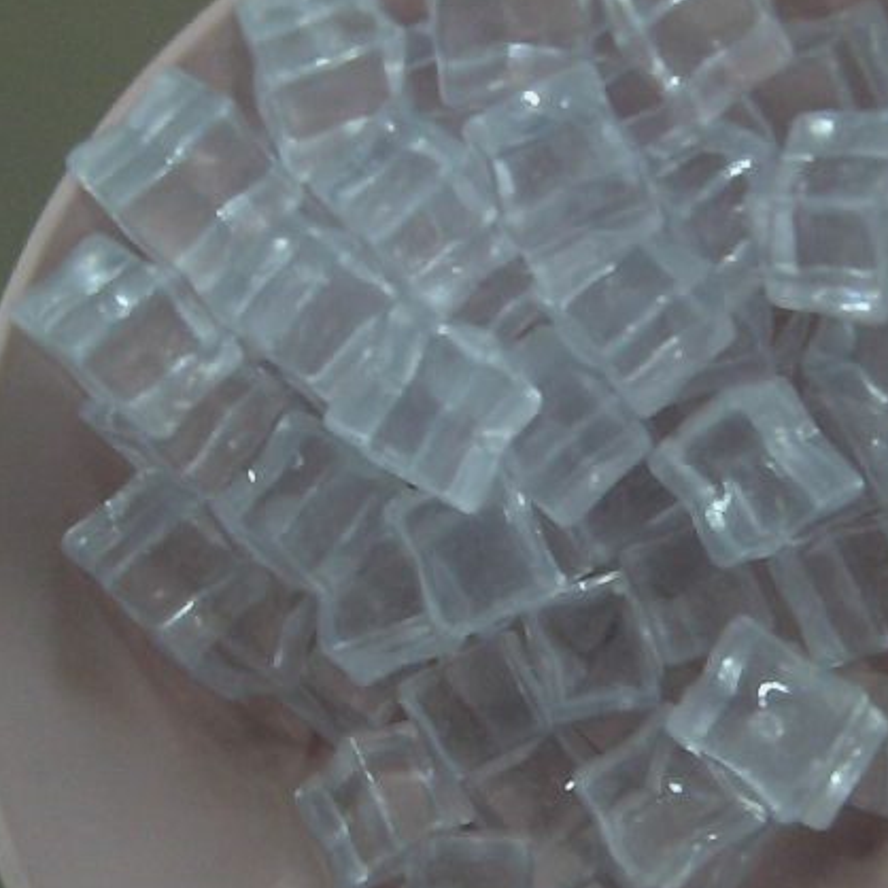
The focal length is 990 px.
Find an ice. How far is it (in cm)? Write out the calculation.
Location: (840, 217)
Opposite edges: (836, 114), (849, 319)
Size in pixels = sqrt((849 - 836)^2 + (319 - 114)^2) = 205 px
Physical size: about 3.2 cm
Distance from the camera = focal length * physical size / size in pixels = 990 * 3.2 / 205 = 15.5 cm
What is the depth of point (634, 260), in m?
0.157
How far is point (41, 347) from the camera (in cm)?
16.2
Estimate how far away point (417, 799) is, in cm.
18.3
